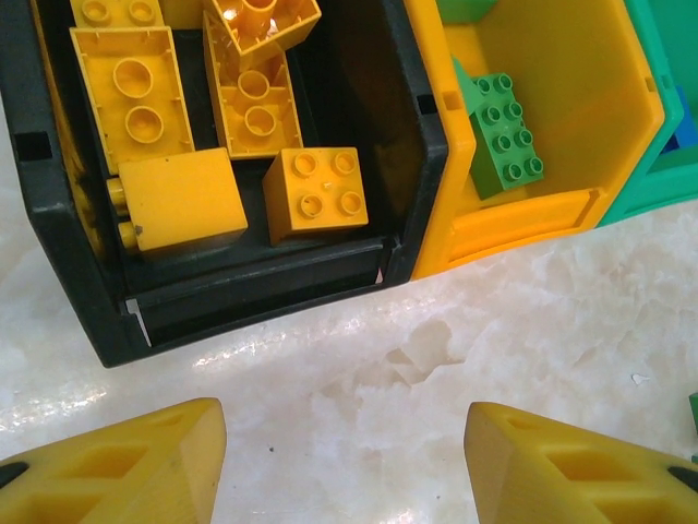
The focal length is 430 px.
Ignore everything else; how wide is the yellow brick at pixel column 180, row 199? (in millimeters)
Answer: 31 millimeters
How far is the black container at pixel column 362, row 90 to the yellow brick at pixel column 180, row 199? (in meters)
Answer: 0.080 meters
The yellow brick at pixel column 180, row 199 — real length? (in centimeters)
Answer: 4.4 centimeters
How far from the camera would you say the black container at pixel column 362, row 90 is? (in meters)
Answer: 0.166 meters
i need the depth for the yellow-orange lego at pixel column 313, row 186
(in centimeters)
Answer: 16.5 centimeters
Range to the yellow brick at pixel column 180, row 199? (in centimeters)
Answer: 15.2 centimeters
